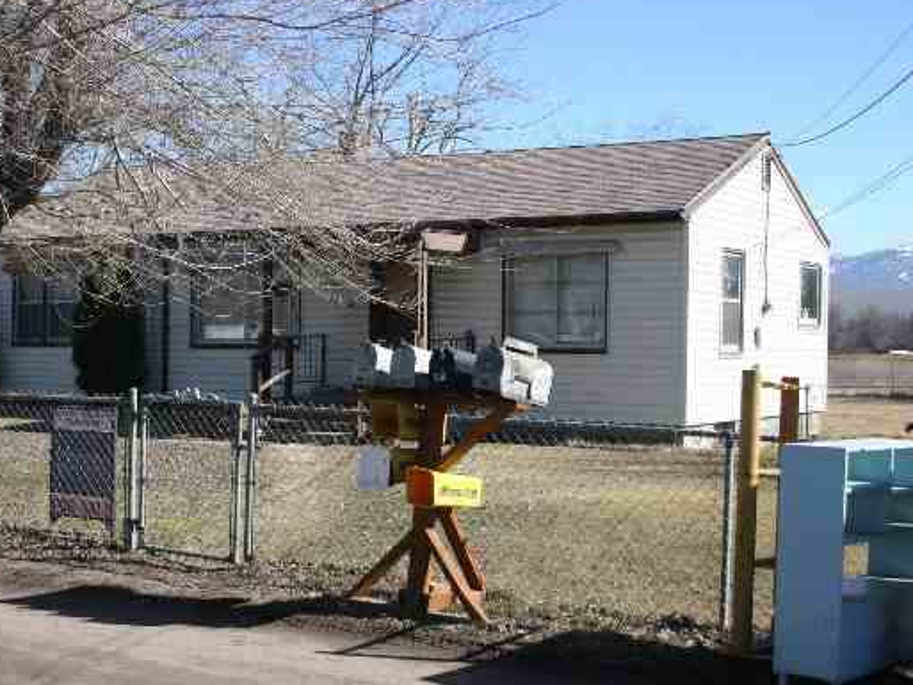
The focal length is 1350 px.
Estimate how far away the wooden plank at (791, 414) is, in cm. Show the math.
Endpoints: (789, 376), (788, 442)
True size ≈ 35.6 cm
Size in pixels = √((789 − 788)² + (442 − 376)²) = 66 px
Distance from the camera = focal length × true size ÷ size in pixels = 1350 × 35.6 ÷ 66 = 728.2 cm
